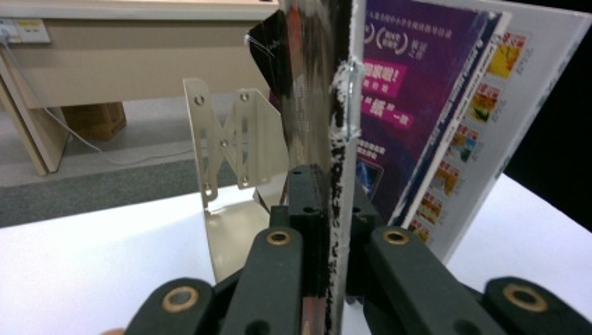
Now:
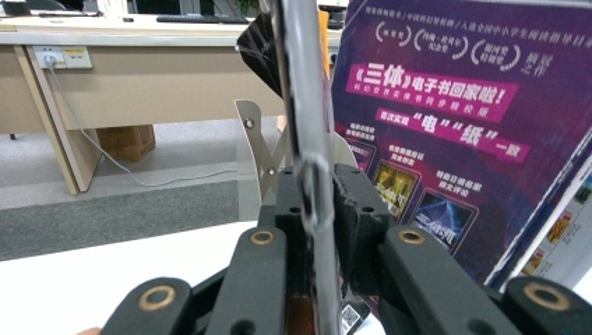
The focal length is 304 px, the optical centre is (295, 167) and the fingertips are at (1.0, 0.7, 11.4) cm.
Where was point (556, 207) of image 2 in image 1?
[431, 163]
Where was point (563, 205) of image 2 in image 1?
[437, 162]
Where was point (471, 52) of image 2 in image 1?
[376, 37]
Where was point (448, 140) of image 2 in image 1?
[362, 112]
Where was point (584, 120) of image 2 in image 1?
[444, 95]
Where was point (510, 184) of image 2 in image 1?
[402, 147]
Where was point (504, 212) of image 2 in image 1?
[399, 170]
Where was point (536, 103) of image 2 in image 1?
[417, 82]
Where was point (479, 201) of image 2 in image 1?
[383, 162]
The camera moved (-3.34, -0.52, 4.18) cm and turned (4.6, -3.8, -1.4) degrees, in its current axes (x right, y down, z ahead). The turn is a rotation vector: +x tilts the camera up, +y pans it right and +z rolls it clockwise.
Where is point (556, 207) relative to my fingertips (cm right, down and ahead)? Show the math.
Match in image 1: (431, 163)
Lens distortion: small
Without the rotation = (431, 163) rotated by (-4.6, 3.8, 1.4) degrees = (456, 191)
Shift in x = 456 − 556 = -100 px
Pixels from centre = 456 − 295 = 161 px
Depth = (focal length × move right − pixels from centre × move ahead) / shift = (304 × (-3.34) − 161 × 4.18) / (-100) = (-1015.36 − 672.98) / (-100) = -1688.34 / (-100) = 16.9 cm
Right of the camera ≈ 14.7 cm
Down from the camera ≈ 2.2 cm
Offset = (right, down, depth) − fingertips = (14.7, 2.2, 16.9) − (1.0, 0.7, 11.4) = (13.7, 1.5, 5.5) cm
Would closing now pinch that exact spot? no
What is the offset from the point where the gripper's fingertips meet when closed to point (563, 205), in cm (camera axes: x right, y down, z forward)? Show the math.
Match in image 1: (437, 162)
Lens distortion: small
Without the rotation = (437, 162) rotated by (-4.6, 3.8, 1.4) degrees = (463, 191)
Shift in x = 463 − 563 = -100 px
Pixels from centre = 463 − 295 = 168 px
Depth = (focal length × move right − pixels from centre × move ahead) / shift = (304 × (-3.34) − 168 × 4.18) / (-100) = (-1015.36 − 702.24) / (-100) = -1717.6 / (-100) = 17.2 cm
Right of the camera = (x − centre x) × depth / focal length = (563 − 295) × 17.2 / 304 = 15.2 cm
Down from the camera = (y − centre y) × depth / focal length = (205 − 167) × 17.2 / 304 = 2.1 cm
Offset = (right, down, depth) − fingertips = (15.2, 2.1, 17.2) − (1.0, 0.7, 11.4) = (14.2, 1.4, 5.8) cm
Would closing now pinch that exact spot? no
